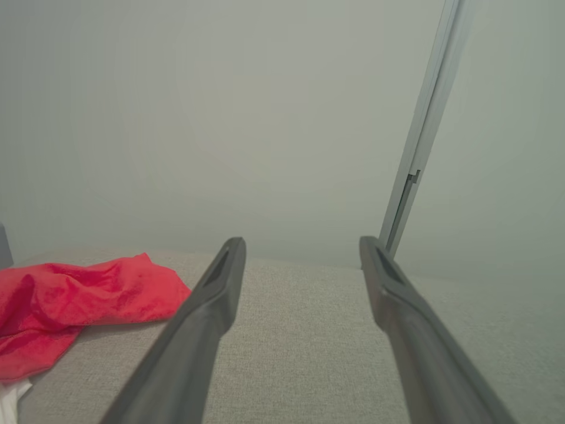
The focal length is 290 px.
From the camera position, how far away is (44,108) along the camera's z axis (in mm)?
629

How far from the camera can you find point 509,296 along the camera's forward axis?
0.452 meters

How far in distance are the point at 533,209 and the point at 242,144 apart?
779mm

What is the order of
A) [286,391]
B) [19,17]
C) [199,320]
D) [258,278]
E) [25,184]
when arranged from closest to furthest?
[199,320]
[286,391]
[258,278]
[19,17]
[25,184]

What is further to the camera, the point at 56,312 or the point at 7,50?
the point at 7,50

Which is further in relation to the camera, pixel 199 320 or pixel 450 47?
pixel 450 47

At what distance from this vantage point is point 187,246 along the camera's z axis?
0.755m

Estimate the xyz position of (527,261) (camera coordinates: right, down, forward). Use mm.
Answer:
(706, 144, 782)

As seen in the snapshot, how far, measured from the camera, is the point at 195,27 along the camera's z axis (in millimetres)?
573

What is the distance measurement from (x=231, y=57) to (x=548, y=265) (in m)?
1.021

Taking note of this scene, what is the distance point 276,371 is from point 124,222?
605mm

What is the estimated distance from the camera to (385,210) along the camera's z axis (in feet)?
2.365

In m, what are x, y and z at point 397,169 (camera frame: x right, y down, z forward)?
(0.276, -0.101, 0.682)

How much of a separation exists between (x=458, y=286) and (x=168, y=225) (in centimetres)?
63.3

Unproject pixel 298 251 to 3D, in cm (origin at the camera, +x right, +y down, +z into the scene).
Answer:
(4.3, 10.4, 76.3)

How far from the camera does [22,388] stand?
0.753ft

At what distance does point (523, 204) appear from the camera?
717 millimetres

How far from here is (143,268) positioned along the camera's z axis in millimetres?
347

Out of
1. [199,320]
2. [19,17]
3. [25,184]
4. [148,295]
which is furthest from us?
[25,184]

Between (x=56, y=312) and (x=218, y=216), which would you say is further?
(x=218, y=216)

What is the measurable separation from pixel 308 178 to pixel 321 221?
11.7cm

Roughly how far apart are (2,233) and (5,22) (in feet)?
1.554

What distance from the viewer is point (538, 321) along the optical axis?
1.260 feet
